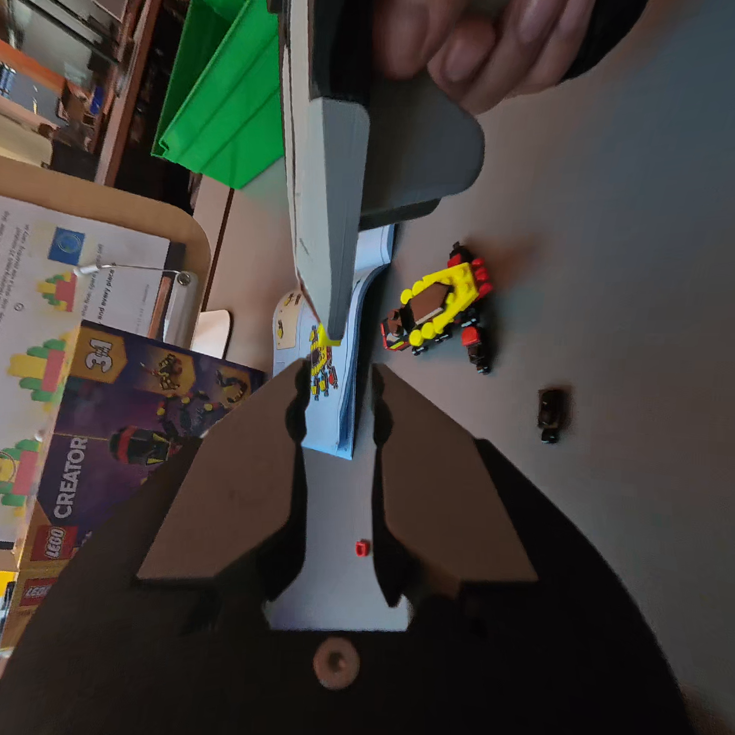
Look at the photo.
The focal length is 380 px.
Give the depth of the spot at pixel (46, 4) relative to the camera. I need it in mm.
roughly 4412 mm
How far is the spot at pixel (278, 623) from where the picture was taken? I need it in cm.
roughly 23.5 cm
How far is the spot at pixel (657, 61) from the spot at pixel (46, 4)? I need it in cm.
roughly 692.9 cm
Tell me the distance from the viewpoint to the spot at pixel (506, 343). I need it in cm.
roughly 18.0 cm
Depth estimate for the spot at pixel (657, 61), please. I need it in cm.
roughly 17.1 cm
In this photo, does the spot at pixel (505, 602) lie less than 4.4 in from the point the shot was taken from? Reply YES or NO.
YES
